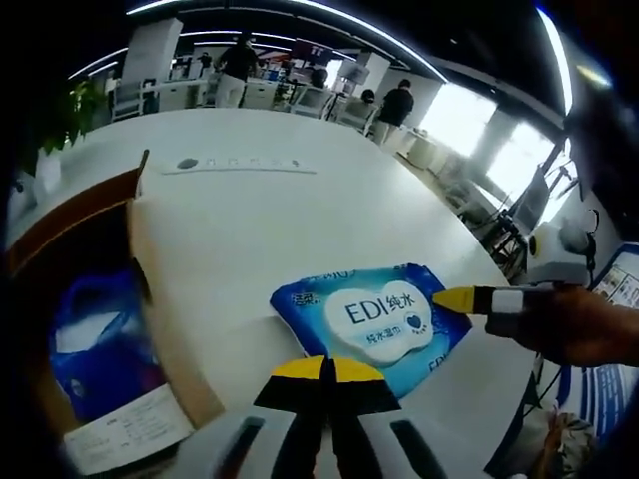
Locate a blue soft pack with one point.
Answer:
(95, 344)

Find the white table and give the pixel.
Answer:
[260, 230]

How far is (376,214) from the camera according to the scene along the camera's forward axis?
0.360 meters

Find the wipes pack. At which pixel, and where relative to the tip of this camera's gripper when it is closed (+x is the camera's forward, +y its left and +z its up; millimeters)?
[371, 321], offset (33, -36, 2)

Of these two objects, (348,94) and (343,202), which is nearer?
(343,202)

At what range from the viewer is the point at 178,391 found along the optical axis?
0.102 m

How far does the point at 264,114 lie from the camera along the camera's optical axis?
24.97 inches

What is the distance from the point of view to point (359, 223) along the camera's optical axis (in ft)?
1.054

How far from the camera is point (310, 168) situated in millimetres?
397

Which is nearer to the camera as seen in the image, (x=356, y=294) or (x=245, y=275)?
(x=356, y=294)

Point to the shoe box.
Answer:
(90, 299)

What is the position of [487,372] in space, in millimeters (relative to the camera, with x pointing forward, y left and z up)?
(205, -228, -162)

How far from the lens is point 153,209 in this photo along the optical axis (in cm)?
19.9

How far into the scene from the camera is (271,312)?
0.586 feet

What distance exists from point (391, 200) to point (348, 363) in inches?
15.60

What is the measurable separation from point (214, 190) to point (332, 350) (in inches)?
10.57

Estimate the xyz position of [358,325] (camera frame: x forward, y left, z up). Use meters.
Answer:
(0.152, -0.022, -0.050)

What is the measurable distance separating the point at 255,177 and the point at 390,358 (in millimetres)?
321

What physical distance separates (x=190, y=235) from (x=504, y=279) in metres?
0.678

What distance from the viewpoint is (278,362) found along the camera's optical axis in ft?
0.496

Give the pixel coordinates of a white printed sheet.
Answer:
[125,431]

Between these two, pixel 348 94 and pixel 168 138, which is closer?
pixel 168 138
